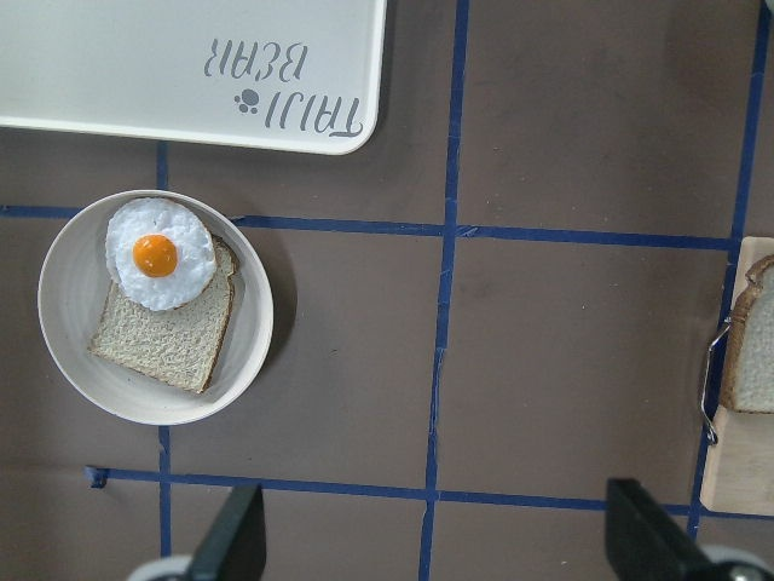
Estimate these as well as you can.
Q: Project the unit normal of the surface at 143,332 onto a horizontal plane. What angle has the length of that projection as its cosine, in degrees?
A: 89 deg
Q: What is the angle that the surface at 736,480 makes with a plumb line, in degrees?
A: 89 deg
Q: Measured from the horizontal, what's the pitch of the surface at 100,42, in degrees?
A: 1 deg
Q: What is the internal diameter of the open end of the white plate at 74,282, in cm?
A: 18.9cm
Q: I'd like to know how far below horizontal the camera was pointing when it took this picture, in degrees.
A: 81 deg
